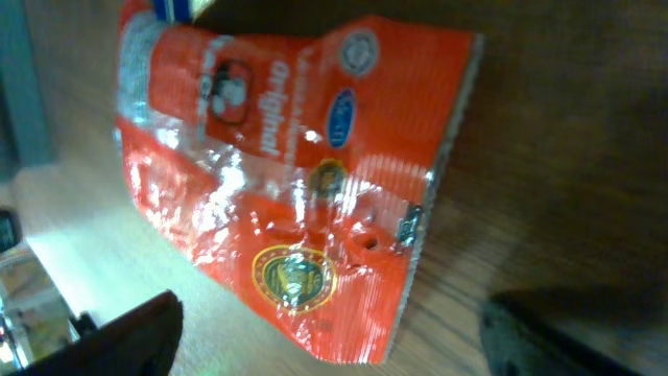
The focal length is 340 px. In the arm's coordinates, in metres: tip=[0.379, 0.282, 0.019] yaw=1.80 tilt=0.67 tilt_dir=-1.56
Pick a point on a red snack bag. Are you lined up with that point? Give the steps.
Red snack bag: at (288, 132)
Going straight down, the gripper lands at: (383, 269)
Gap right in the picture ≈ -0.014 m
Gap up in the picture ≈ 0.050 m
Picture right, in the arm's axes = (cos(yaw), sin(yaw)) = (cos(1.80), sin(1.80)) = (-0.227, 0.974)
Picture up, in the arm's axes = (-sin(yaw), cos(yaw)) = (-0.974, -0.227)
Move = gap right * picture right + gap up * picture up = -0.014 * (-0.227, 0.974) + 0.050 * (-0.974, -0.227) = (-0.046, -0.025) m
Goal = tip + move = (0.379, 0.282) + (-0.046, -0.025) = (0.333, 0.257) m
Length of the move = sqrt((-0.046)^2 + (-0.025)^2) = 0.052 m
Lined up (within 0.02 m)? 0.052 >= 0.02, so no
